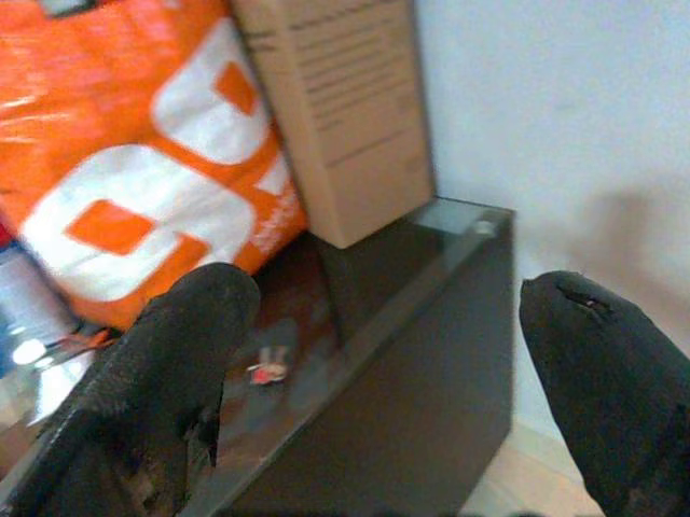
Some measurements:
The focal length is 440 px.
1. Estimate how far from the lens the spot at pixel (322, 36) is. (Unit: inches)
The spot at pixel (322, 36) sits about 18 inches away.
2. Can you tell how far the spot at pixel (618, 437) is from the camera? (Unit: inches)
Roughly 3 inches from the viewpoint.
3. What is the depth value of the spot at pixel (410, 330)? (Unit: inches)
It's roughly 18 inches from the lens.
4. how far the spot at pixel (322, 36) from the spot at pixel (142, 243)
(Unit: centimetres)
That's roughly 28 centimetres.
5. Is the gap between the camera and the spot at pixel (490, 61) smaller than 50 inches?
Yes
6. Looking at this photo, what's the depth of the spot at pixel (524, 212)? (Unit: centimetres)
Somewhere near 59 centimetres.
